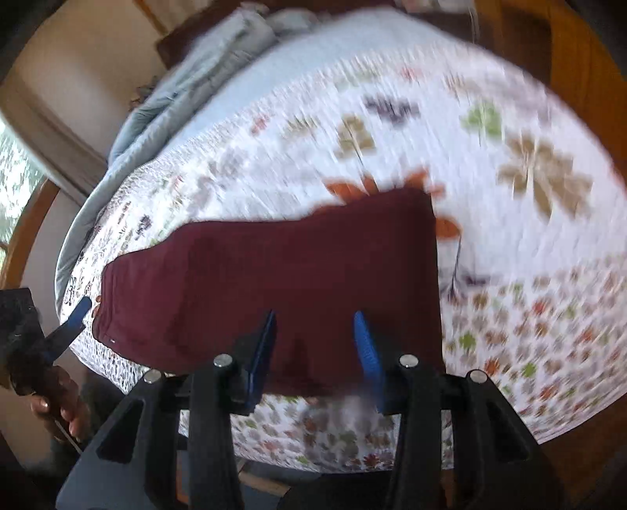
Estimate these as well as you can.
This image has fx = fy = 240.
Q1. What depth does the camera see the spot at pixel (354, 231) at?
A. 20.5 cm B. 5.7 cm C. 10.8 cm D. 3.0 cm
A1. A

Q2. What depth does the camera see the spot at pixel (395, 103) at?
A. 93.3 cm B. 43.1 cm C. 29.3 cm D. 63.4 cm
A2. C

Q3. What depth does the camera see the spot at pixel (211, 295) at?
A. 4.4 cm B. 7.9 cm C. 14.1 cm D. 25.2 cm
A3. D

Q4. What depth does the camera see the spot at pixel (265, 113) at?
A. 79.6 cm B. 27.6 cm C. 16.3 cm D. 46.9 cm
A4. D

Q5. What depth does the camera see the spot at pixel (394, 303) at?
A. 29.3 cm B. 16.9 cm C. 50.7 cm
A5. B

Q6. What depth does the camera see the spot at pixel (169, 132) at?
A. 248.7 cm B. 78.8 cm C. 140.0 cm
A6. B

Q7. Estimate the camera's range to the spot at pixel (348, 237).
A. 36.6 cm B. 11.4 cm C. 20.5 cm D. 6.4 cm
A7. C

